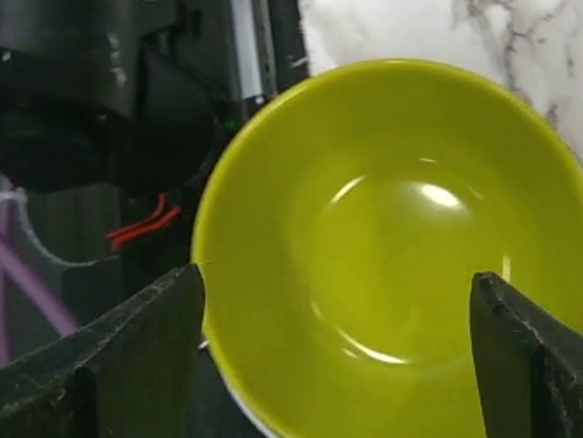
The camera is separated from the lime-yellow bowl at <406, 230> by 230 mm.
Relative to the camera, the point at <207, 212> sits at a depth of 202 mm.
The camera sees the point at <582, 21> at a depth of 267 mm.
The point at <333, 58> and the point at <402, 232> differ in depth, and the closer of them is the point at <402, 232>.
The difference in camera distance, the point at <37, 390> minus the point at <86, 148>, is -150 mm.
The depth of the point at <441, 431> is 193 mm.
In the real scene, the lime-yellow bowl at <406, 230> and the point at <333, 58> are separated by 118 mm, point to point.
